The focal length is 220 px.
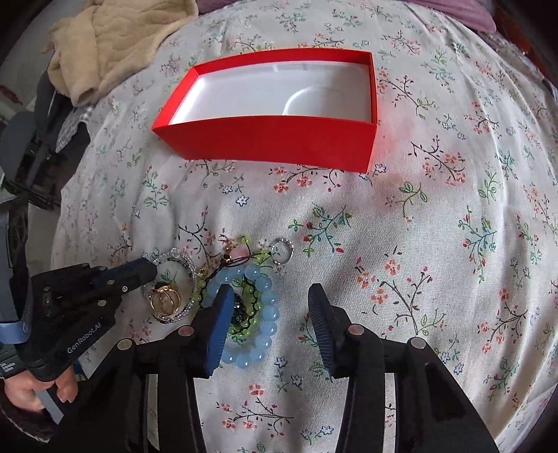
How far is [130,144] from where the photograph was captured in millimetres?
241

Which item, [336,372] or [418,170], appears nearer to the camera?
[336,372]

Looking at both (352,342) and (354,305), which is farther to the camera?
(354,305)

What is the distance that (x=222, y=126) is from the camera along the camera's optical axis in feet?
0.448

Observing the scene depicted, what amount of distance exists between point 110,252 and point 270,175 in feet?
0.674

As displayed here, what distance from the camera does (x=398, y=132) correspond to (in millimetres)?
147

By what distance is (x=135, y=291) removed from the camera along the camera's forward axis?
17.8cm

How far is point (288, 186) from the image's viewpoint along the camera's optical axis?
0.162 meters

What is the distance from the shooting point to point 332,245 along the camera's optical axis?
0.141 meters

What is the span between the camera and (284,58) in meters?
0.144

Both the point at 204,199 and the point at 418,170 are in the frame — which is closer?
the point at 418,170

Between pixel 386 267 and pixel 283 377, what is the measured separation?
0.105m

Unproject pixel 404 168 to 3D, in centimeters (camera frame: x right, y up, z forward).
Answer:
(10.4, 5.3, 14.0)

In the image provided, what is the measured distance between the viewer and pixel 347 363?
0.062 m

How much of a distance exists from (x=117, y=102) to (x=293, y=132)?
1.688ft

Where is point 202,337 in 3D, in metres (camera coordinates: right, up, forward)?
(-0.027, -0.040, 0.073)

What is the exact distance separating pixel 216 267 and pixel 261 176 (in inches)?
3.21

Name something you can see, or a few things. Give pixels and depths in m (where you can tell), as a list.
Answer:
- clear beaded bracelet [181, 259]
- dark chair [20, 146]
- open red box [279, 139]: 0.139 m
- light blue beaded bracelet [269, 313]
- small silver ring [281, 250]
- beige blanket [115, 41]
